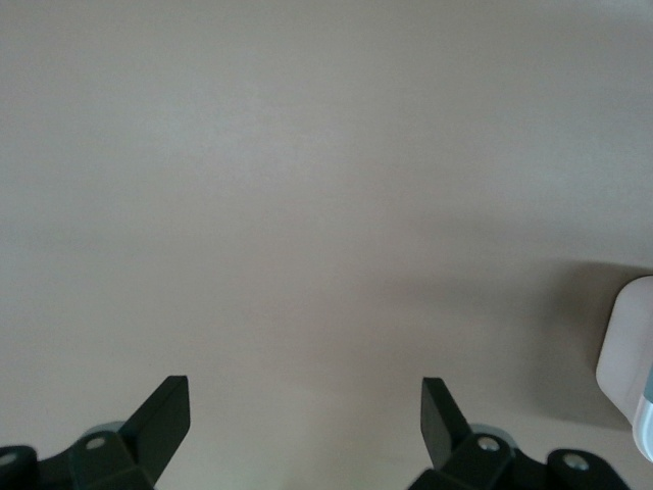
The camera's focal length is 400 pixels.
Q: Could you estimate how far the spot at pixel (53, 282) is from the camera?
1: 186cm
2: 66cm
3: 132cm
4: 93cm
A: 2: 66cm
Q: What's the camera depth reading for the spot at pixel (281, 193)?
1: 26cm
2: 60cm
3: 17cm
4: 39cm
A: 2: 60cm
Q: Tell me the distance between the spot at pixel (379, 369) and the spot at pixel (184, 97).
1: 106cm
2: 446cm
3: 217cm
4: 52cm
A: 4: 52cm
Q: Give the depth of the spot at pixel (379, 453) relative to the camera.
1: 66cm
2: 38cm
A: 1: 66cm
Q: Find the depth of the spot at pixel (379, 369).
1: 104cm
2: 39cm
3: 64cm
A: 3: 64cm
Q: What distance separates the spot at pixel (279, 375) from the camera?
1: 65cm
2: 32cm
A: 1: 65cm
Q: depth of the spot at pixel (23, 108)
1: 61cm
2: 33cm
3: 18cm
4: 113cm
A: 1: 61cm
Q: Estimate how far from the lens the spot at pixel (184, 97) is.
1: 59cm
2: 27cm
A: 1: 59cm
